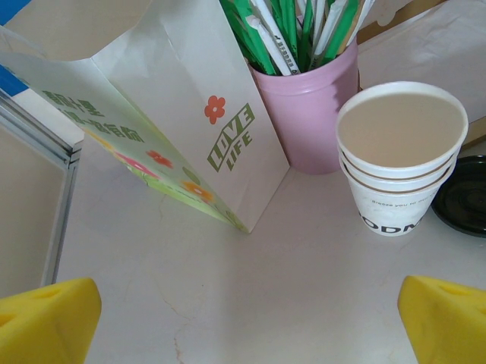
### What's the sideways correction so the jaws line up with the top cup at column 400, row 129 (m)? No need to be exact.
Right: 0.12 meters

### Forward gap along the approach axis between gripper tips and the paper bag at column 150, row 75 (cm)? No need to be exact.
Around 14 centimeters

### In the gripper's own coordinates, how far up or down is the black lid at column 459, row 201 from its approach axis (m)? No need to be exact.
Down: 0.08 meters

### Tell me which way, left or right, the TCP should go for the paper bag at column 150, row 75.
Left

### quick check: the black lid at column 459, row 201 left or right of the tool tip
Right

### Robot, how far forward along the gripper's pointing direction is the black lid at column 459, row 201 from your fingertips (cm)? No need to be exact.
Around 19 centimeters

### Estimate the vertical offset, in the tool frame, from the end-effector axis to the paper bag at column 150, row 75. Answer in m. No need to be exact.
Up: 0.05 meters

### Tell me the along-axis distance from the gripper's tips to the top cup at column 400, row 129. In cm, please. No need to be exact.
Around 15 centimeters

